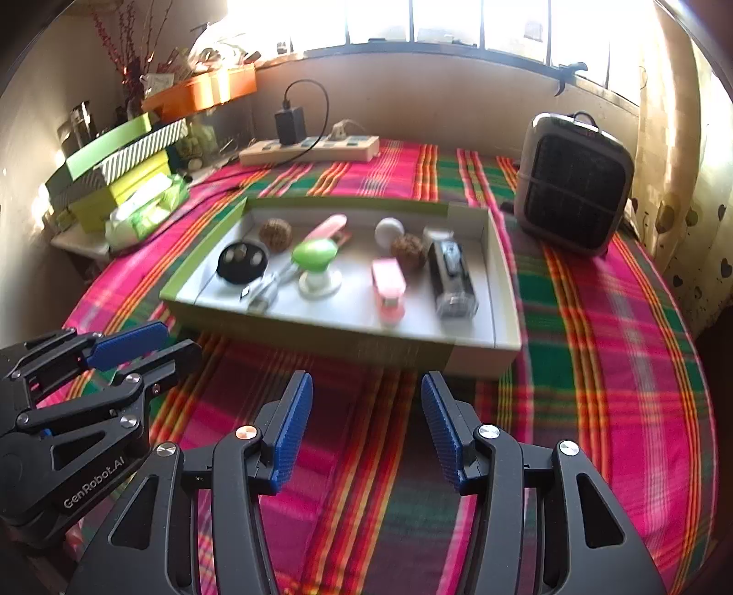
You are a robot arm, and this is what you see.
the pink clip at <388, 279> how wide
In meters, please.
About 0.019 m.
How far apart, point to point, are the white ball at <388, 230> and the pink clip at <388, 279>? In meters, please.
About 0.065 m, straight-line.
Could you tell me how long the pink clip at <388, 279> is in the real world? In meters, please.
It's 0.046 m long.
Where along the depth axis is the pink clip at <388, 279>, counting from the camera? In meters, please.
0.182 m, roughly.
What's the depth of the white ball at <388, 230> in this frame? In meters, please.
The white ball at <388, 230> sits about 0.228 m away.
